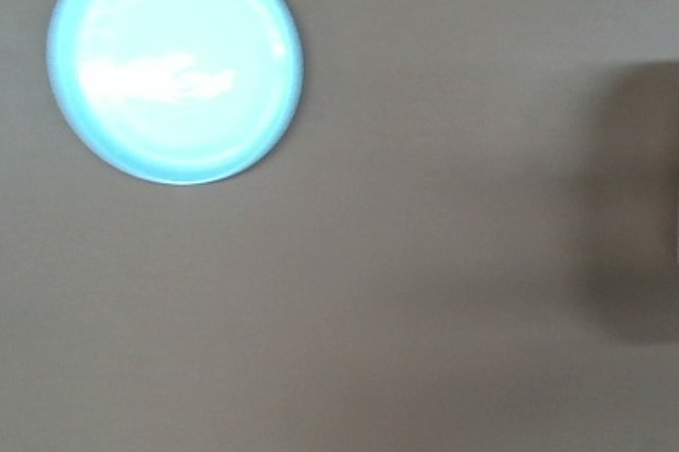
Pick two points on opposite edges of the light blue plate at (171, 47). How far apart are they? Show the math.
Actual span ≈ 19.2 cm
Edge pixels: (48, 61), (301, 61)
Apparent span = 301 - 48 = 253 px
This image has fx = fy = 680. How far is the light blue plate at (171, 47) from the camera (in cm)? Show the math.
Depth = focal length · actual span / apparent span = 680 · 19.2 / 253 = 51.6 cm
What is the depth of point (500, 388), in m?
0.634
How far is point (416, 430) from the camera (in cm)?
63.3
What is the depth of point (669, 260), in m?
0.625
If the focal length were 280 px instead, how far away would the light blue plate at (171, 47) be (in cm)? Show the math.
Depth = focal length · actual span / apparent span = 280 · 19.2 / 253 = 21.2 cm
